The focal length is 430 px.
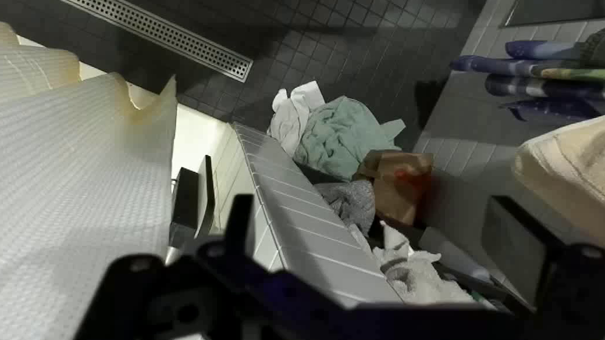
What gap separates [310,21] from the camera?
49.92 inches

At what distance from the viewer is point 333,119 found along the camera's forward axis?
1.321 meters

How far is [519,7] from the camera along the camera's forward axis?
3.930 feet

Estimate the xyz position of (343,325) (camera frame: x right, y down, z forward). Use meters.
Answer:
(0.008, 0.030, 0.082)

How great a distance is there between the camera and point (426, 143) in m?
1.384

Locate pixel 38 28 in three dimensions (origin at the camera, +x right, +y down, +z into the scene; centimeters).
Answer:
(-71.7, -38.4, 113.8)

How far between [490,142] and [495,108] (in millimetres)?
96

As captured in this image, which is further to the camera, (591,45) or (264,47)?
(264,47)

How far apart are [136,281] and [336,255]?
417 millimetres

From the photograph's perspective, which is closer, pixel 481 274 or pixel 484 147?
pixel 481 274

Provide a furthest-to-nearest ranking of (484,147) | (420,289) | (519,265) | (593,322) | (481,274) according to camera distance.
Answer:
(484,147) → (481,274) → (420,289) → (519,265) → (593,322)

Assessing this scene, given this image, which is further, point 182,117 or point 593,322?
point 182,117

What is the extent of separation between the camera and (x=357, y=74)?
1341 millimetres

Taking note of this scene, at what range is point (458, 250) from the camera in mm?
977

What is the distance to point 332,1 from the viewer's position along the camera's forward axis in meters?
1.265

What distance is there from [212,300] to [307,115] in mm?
1209

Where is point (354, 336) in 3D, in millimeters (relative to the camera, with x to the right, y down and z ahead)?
(9, 30, 77)

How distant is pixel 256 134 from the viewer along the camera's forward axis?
1.236 meters

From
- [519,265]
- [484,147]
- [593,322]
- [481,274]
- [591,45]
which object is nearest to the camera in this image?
[593,322]

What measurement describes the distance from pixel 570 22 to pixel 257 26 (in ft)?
2.596

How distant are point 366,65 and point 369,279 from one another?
3.216ft

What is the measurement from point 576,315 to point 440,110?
136.3 centimetres

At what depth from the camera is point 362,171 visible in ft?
4.108
